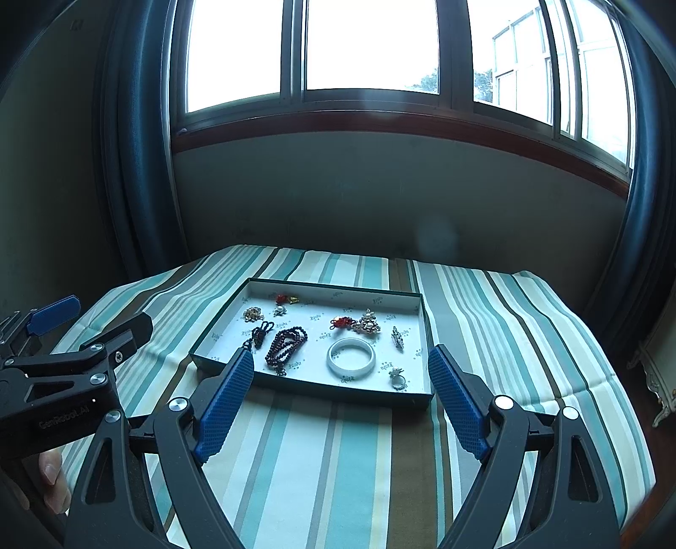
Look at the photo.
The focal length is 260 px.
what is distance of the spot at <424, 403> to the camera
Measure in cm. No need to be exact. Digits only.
27
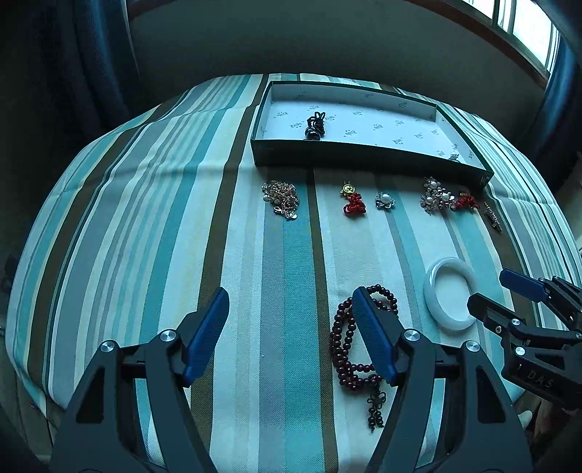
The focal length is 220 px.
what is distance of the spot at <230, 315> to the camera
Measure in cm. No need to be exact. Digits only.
15
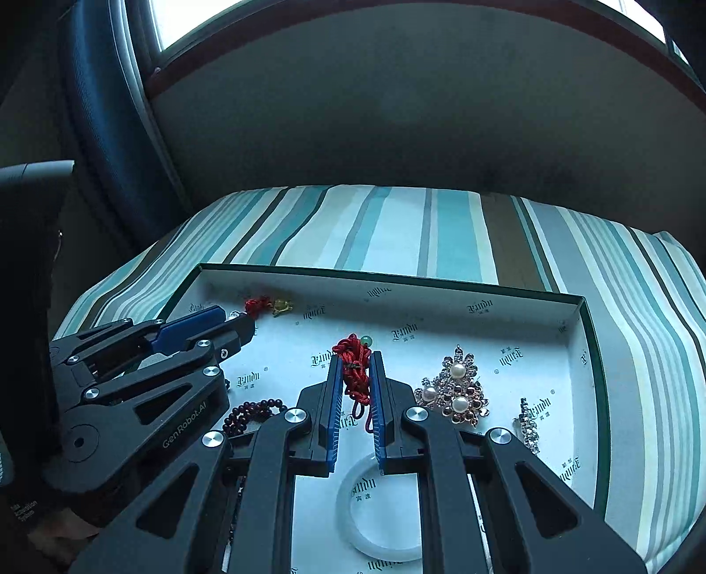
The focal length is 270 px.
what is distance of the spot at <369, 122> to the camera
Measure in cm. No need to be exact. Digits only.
49
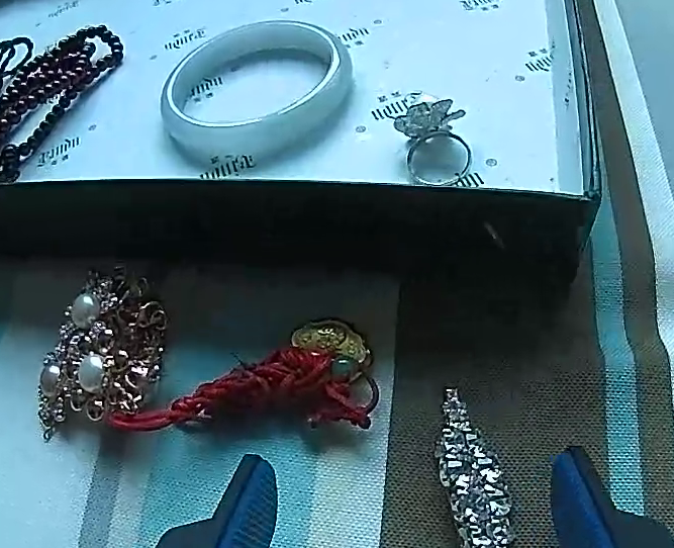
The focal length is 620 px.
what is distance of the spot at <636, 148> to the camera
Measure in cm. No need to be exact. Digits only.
18
